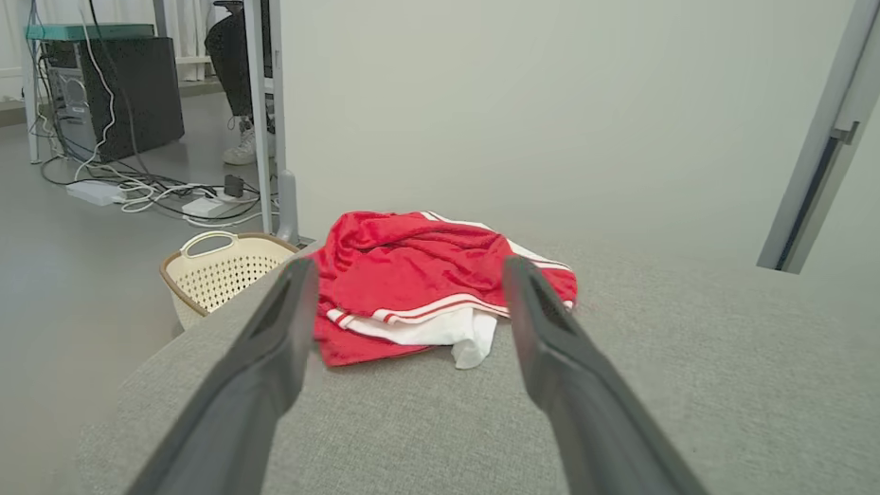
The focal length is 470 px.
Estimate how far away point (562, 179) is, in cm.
85.0
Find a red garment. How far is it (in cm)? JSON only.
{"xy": [409, 265], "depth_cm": 37.6}
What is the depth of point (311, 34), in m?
0.933
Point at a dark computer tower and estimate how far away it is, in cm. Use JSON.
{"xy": [136, 59], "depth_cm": 179.5}
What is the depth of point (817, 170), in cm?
69.8
